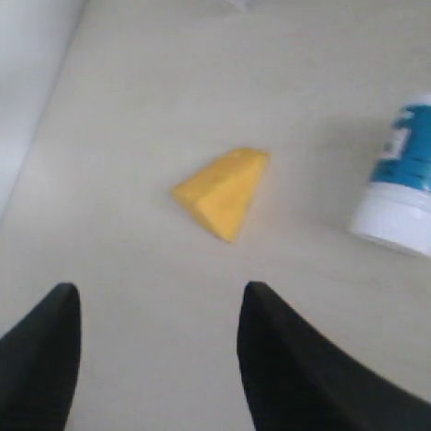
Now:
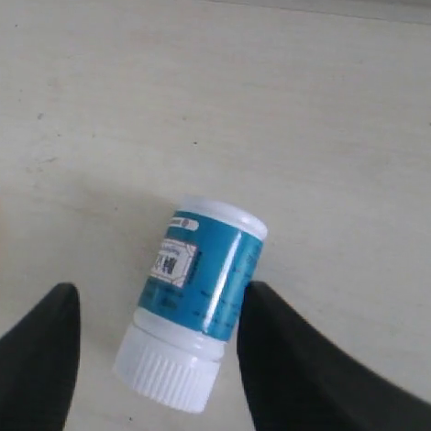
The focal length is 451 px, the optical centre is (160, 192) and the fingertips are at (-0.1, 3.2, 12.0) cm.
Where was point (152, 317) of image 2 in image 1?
[380, 186]
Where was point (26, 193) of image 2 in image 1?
[289, 144]
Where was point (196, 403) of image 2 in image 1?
[424, 246]
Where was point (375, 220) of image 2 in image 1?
out of view
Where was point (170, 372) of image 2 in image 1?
[397, 221]
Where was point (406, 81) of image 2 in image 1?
out of view
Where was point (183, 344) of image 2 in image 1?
[409, 200]
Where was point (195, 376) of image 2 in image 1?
[421, 225]
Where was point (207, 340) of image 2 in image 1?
[429, 197]
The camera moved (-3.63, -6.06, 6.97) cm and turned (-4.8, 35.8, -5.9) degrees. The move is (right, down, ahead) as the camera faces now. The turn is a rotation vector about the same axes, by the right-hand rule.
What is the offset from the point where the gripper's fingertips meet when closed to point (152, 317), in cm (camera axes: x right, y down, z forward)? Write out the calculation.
Match in image 1: (380, 186)
Lens distortion: small
With the camera's turn undone = (380, 186) rotated by (4.8, -35.8, 5.9) degrees = (84, 156)
Shift in y = 156 - 317 = -161 px
Pixels from centre = 156 - 192 = -36 px
Depth = (focal length * move down - pixels from centre * move ahead) / shift = (451 * (-6.06) - (-36) * 6.97) / (-161) = (-2733.06 - (-250.92)) / (-161) = -2482.14 / (-161) = 15.4 cm
Right of the camera = (x - centre x) * depth / focal length = (152 - 160) * 15.4 / 451 = -0.3 cm
Down from the camera = (y - centre y) * depth / focal length = (317 - 192) * 15.4 / 451 = 4.3 cm
From the fingertips = (right, down, depth) - fingertips = (-0.3, 4.3, 15.4) - (-0.1, 3.2, 12.0) = (-0.2, 1.1, 3.4) cm
Between the fingers? no
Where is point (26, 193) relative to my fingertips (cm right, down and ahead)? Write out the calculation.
Match in image 1: (289, 144)
Lens distortion: small
With the camera's turn undone = (289, 144) rotated by (4.8, -35.8, 5.9) degrees = (4, 102)
Shift in y = 102 - 193 = -91 px
Pixels from centre = 102 - 192 = -90 px
Depth = (focal length * move down - pixels from centre * move ahead) / shift = (451 * (-6.06) - (-90) * 6.97) / (-91) = (-2733.06 - (-627.3)) / (-91) = -2105.76 / (-91) = 23.1 cm
Right of the camera = (x - centre x) * depth / focal length = (26 - 160) * 23.1 / 451 = -6.9 cm
Down from the camera = (y - centre y) * depth / focal length = (193 - 192) * 23.1 / 451 = 0.1 cm
From the fingertips = (right, down, depth) - fingertips = (-6.9, 0.1, 23.1) - (-0.1, 3.2, 12.0) = (-6.8, -3.1, 11.1) cm
Between the fingers? no
